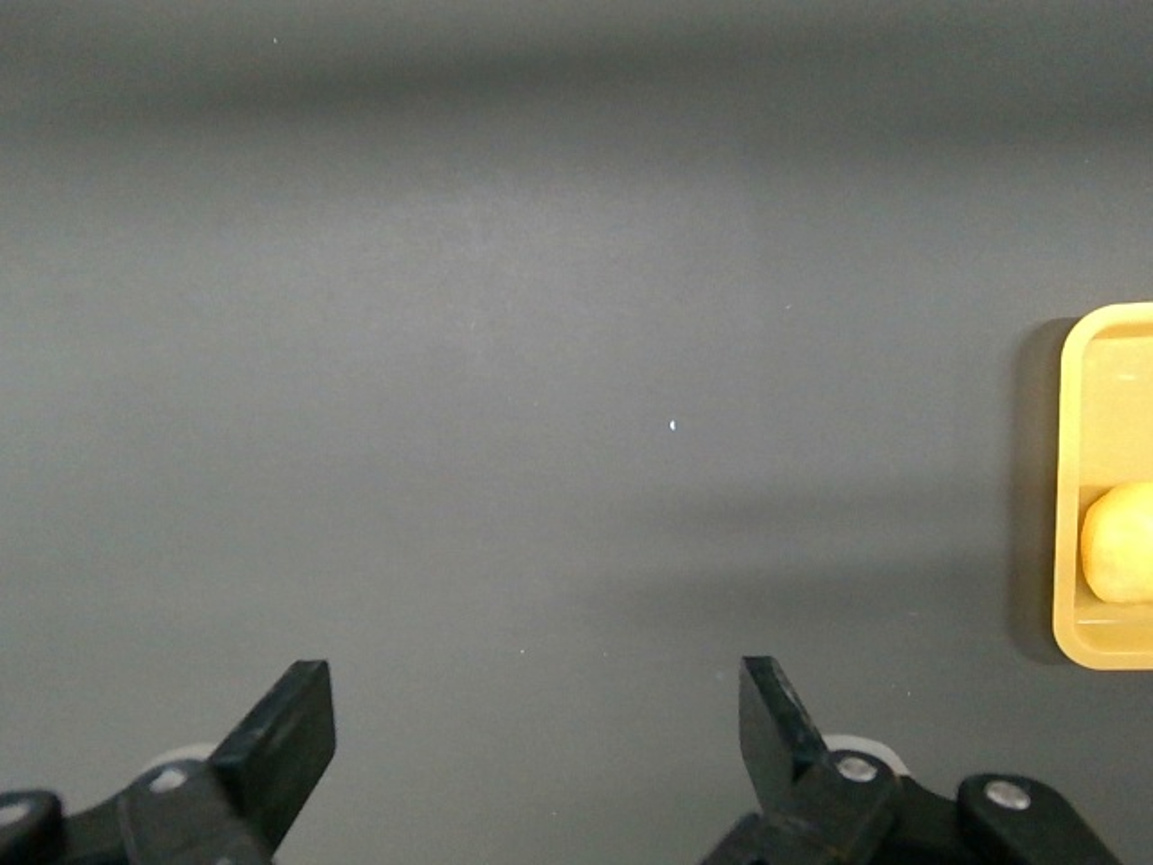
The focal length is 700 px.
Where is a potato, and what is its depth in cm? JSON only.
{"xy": [1119, 521], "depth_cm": 47.7}
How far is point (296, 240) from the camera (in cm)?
54.4
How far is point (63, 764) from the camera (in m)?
0.612
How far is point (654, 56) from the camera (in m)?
0.509
